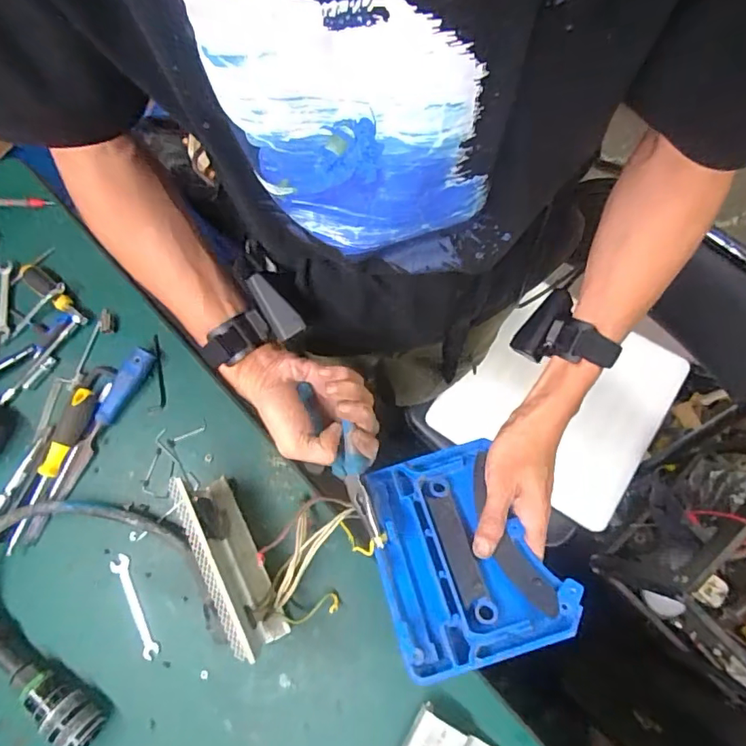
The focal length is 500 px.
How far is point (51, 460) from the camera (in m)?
0.616
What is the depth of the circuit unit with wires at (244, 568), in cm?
56.3
